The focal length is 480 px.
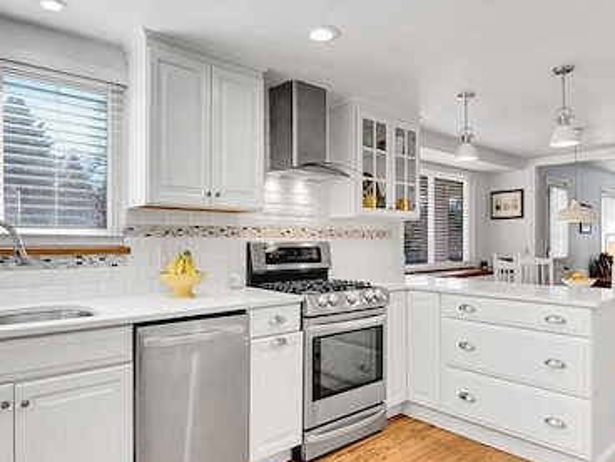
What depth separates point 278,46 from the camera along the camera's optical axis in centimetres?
277

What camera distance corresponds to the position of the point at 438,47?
2.79 m

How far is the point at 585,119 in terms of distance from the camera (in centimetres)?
436

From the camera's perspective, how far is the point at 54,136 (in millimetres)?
2635

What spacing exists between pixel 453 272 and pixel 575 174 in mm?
3053

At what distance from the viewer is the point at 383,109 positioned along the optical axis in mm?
3882

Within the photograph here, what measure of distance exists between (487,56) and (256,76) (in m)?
1.40

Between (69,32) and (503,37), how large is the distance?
2.34m

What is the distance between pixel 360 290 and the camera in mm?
2972

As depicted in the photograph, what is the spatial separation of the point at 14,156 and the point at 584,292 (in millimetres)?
3253

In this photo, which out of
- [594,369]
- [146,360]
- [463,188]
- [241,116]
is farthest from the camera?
[463,188]

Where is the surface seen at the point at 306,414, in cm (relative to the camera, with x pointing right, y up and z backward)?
(-1, -102, -268)

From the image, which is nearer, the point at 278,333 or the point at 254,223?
the point at 278,333

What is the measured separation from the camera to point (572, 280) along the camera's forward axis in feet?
14.8

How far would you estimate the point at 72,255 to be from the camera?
8.37 feet

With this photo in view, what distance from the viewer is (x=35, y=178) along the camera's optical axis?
257 cm

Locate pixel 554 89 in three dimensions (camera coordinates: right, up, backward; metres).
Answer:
(1.80, 1.02, -3.55)

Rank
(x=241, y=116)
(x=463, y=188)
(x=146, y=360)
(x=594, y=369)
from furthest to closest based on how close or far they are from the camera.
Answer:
1. (x=463, y=188)
2. (x=241, y=116)
3. (x=594, y=369)
4. (x=146, y=360)

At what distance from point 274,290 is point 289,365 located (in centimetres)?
51

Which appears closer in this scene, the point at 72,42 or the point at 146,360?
the point at 146,360

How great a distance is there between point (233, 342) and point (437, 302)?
1480mm

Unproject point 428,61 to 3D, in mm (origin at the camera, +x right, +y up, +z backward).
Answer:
(744, 1038, -2992)

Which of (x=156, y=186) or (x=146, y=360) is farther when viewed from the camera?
(x=156, y=186)
